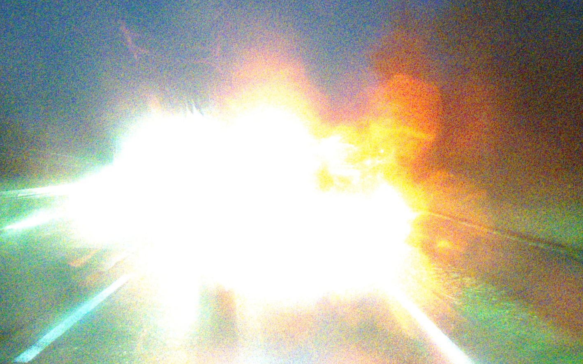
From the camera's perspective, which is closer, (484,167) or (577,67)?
(577,67)

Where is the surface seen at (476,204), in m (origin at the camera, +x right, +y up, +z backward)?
(6.45, -0.76, -23.19)

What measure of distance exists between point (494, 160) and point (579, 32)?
31.6 feet

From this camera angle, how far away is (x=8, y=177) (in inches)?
1606

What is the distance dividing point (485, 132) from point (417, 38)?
14043 mm

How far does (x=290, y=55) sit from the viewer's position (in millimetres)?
6113

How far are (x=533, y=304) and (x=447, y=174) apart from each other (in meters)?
25.2

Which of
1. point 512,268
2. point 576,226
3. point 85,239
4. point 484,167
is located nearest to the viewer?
point 512,268

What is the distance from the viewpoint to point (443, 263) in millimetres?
9812

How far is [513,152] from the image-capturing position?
73.8 ft

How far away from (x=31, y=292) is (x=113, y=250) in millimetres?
4167

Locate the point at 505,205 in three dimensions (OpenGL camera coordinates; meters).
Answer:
(6.64, -0.69, -20.68)

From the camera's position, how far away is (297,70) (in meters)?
6.34

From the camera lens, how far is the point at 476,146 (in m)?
28.2

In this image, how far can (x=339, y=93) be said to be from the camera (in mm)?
6375

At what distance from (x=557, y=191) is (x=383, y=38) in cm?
2209

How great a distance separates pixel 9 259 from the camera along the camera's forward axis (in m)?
10.4

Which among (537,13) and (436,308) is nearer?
(436,308)

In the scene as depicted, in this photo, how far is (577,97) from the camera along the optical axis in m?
18.7

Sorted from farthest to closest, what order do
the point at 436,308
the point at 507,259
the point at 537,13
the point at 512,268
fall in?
the point at 537,13 > the point at 507,259 > the point at 512,268 > the point at 436,308

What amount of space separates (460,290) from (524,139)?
15.6 m

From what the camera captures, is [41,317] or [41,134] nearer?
[41,317]

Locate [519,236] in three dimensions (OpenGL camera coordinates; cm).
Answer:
(501, -113, -1463)
